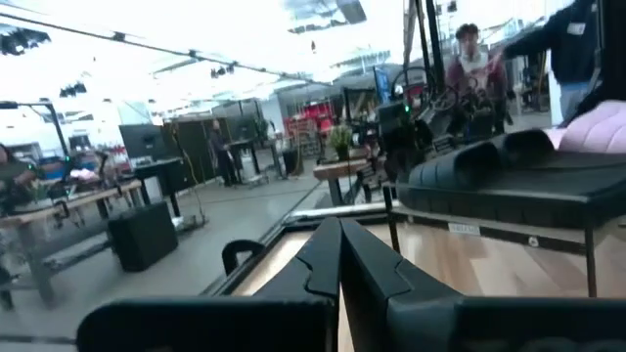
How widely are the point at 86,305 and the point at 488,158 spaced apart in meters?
3.348

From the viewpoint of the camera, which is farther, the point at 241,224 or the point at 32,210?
the point at 241,224

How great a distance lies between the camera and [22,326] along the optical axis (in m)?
2.515

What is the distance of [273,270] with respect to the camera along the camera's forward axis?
641 mm

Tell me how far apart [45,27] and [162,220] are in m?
2.444

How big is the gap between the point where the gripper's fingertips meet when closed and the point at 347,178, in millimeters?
1901

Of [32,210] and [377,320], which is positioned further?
[32,210]

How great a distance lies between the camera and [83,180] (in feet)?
11.046

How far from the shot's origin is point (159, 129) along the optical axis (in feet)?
14.618

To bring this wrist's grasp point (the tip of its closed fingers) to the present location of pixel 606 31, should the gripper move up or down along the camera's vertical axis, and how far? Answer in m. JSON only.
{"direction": "up", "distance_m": 0.292}

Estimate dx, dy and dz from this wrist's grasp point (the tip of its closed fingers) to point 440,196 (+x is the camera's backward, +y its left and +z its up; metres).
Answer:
(-0.227, -0.123, 0.001)

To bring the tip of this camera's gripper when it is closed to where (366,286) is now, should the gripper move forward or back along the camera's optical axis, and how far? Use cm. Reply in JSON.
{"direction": "back", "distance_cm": 3.8}

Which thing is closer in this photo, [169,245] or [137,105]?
[169,245]

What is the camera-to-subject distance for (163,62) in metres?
4.731

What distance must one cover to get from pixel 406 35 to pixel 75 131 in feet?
15.738

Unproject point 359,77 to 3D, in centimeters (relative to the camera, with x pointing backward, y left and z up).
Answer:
(-517.7, -72.4, 165.3)

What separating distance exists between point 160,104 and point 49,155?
1655 mm

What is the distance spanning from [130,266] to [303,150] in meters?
3.168

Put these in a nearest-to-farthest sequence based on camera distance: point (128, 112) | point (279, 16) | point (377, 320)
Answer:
1. point (377, 320)
2. point (128, 112)
3. point (279, 16)

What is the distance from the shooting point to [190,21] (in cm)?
447.9

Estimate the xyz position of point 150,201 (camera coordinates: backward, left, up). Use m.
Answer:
(-3.999, 2.093, -0.293)

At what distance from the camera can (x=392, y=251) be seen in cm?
7.8

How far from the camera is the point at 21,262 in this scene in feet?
9.327

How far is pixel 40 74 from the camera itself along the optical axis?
3662 millimetres

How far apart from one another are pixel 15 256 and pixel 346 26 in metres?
4.937

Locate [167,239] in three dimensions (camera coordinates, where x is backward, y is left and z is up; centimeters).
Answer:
(-356.6, 166.6, -68.2)

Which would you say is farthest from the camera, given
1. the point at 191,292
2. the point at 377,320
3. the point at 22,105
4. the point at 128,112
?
the point at 128,112
